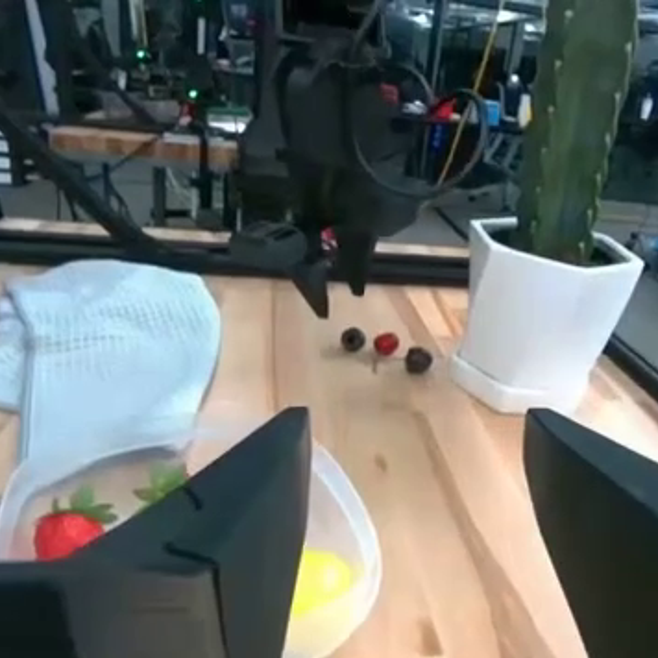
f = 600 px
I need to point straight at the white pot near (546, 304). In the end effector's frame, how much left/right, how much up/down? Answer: 115 millimetres right / 83 millimetres down
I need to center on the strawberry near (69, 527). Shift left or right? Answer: left
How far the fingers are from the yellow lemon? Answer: roughly 167 millimetres
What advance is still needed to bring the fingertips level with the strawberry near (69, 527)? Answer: roughly 140 millimetres
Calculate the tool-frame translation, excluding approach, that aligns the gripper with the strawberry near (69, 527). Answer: 159 millimetres left / 136 millimetres down
